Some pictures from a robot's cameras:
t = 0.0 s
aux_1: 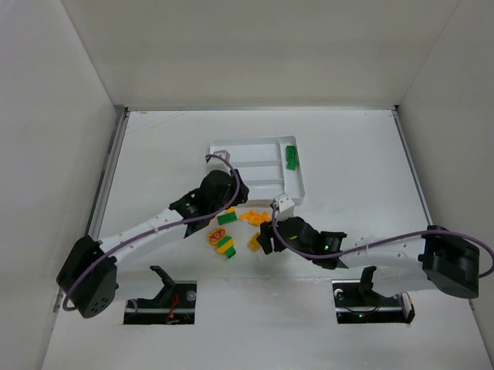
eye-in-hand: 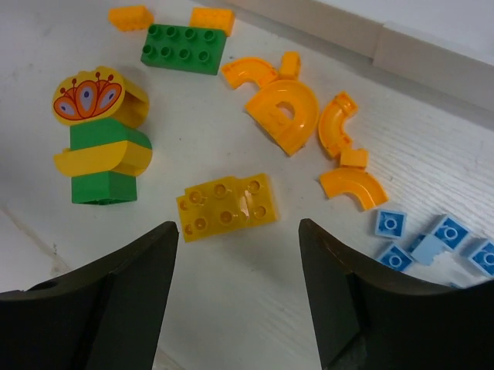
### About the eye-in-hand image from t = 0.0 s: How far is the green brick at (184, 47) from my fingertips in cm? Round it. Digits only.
15

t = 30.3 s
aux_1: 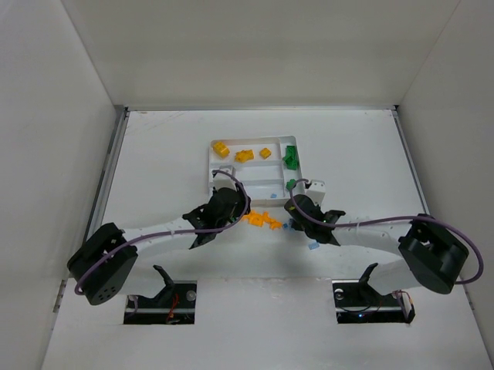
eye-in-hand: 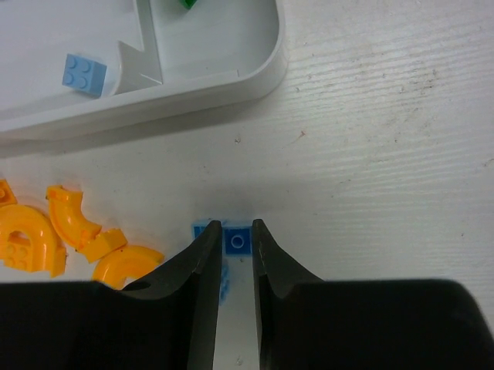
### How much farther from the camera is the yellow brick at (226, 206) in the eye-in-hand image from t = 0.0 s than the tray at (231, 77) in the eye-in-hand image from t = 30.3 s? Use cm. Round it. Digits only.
7

